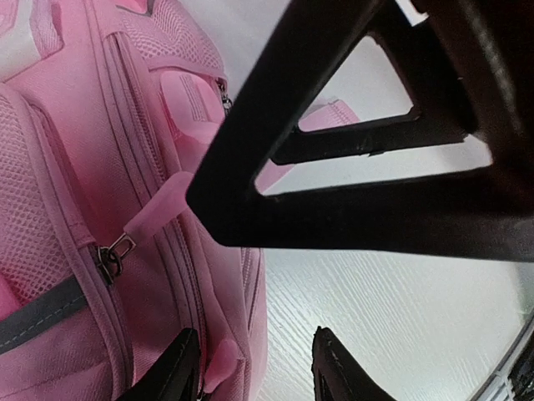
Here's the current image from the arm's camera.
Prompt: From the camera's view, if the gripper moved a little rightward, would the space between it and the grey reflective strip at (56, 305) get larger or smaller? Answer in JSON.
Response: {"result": "larger"}

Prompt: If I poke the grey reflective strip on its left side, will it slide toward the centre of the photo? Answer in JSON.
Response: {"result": "yes"}

